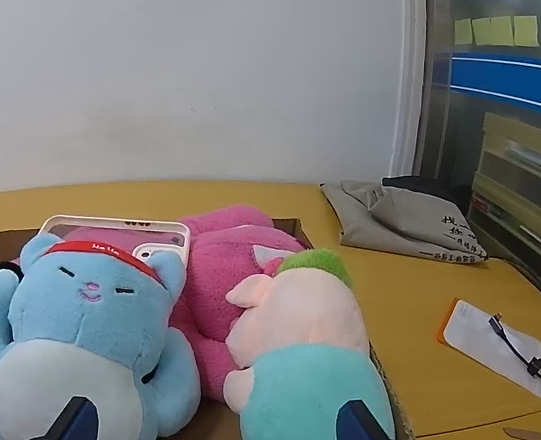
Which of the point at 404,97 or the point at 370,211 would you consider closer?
the point at 370,211

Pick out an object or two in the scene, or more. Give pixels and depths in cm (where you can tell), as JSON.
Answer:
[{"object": "blue cat plush", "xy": [82, 341], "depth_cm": 18.4}, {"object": "grey cloth bag", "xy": [411, 221], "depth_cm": 66.9}, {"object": "pink-rimmed phone case", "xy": [118, 234], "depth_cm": 31.8}, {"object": "pink plush", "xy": [231, 270], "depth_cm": 30.7}, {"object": "cable", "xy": [534, 367]}]

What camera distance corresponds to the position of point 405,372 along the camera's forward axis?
13.51 inches

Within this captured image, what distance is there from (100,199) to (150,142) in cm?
21.3

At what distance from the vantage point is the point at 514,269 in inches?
25.35

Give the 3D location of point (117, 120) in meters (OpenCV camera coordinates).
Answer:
(-0.375, -0.269, 0.865)

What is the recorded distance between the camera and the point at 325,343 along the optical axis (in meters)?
0.215

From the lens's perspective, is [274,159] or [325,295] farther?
[274,159]

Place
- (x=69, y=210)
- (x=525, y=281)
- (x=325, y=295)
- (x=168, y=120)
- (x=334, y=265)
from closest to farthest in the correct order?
(x=325, y=295), (x=334, y=265), (x=525, y=281), (x=69, y=210), (x=168, y=120)

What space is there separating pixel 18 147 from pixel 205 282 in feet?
2.821

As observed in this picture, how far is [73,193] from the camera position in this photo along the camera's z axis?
2.693ft

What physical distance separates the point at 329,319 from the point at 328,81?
0.813 metres

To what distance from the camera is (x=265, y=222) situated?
399 millimetres

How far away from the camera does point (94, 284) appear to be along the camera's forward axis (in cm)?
20.6

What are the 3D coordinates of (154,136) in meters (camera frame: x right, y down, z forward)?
(-0.287, -0.223, 0.897)

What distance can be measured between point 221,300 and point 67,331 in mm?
137

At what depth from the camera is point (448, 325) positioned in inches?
16.53

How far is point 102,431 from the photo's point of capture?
0.168 m
